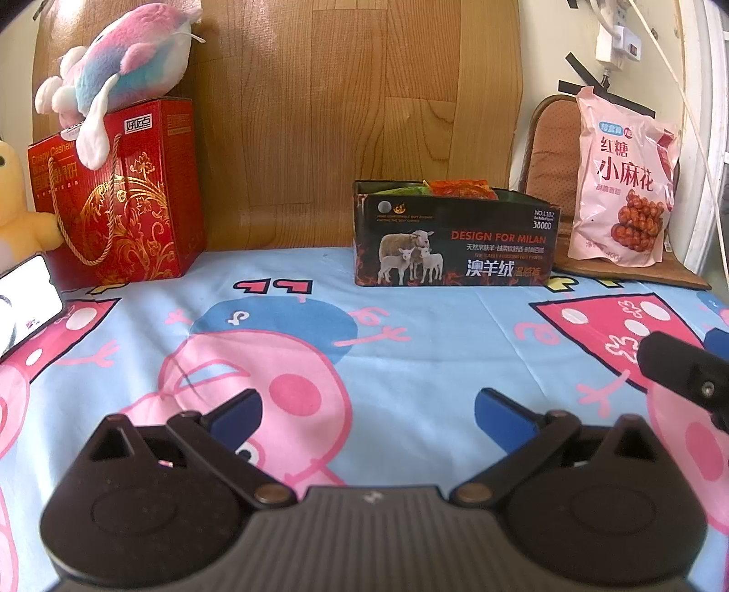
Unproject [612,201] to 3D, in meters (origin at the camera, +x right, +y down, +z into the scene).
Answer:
(0.304, -0.142, 0.334)

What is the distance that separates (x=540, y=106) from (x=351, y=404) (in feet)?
1.453

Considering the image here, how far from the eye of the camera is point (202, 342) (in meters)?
0.218

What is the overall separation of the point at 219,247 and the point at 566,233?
46.6 cm

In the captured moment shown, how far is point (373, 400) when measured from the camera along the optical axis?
0.182 metres

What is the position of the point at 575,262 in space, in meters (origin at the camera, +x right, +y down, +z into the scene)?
(0.250, -0.061, 0.361)

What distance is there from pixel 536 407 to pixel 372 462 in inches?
3.90

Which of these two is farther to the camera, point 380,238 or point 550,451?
point 380,238

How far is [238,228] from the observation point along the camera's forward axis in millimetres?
411

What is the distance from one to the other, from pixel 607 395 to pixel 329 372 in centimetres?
18.0

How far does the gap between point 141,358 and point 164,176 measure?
186 mm

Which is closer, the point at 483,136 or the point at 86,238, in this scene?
the point at 86,238

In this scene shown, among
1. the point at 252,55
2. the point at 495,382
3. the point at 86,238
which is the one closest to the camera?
the point at 495,382

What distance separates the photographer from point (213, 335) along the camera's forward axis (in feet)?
0.743

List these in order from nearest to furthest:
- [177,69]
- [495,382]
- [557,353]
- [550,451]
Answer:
1. [550,451]
2. [495,382]
3. [557,353]
4. [177,69]

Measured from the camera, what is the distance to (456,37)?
29.6cm

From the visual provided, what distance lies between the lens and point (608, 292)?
304 mm

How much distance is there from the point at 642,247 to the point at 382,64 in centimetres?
41.8

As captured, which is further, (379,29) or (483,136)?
(483,136)

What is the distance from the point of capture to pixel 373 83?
33.1 cm

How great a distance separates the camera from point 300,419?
6.61 inches

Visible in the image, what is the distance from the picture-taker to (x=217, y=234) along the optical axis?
40.6 centimetres

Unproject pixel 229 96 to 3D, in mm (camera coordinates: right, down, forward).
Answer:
(-174, -263, 323)
